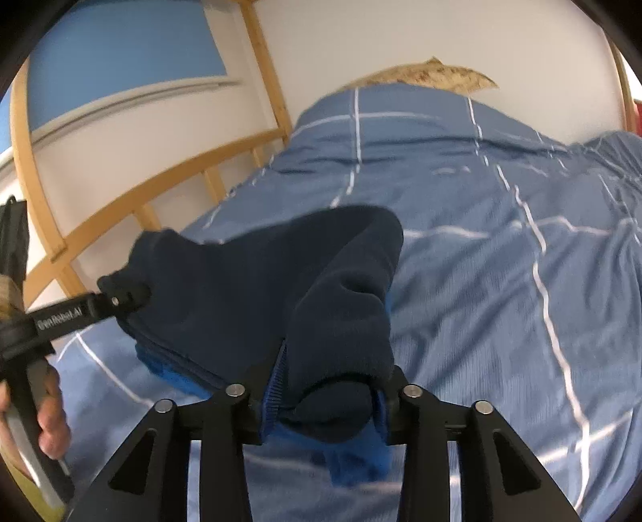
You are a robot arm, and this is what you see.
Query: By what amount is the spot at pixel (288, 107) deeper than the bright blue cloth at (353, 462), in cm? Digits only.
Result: 89.4
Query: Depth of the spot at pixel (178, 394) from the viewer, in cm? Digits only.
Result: 18.2
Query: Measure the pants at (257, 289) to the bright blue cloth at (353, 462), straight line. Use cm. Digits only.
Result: 12.1
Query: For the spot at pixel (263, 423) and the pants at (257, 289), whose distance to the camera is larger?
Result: pants at (257, 289)
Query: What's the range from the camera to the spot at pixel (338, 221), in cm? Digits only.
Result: 17.4
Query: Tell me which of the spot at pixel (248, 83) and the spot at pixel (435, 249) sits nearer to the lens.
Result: spot at pixel (435, 249)
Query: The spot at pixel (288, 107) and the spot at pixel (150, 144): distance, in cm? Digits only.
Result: 71.5
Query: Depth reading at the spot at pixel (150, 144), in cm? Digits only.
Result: 55.3
